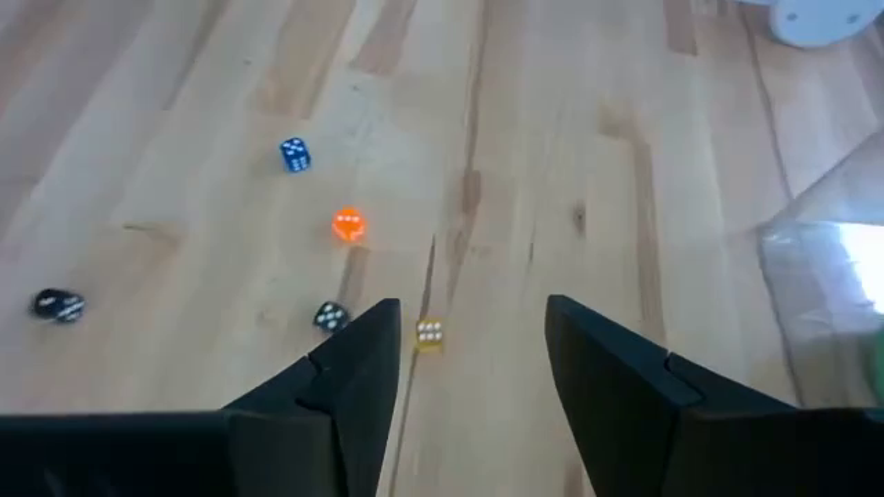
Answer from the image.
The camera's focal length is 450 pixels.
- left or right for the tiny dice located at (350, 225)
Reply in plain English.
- Left for the tiny dice located at (350, 225).
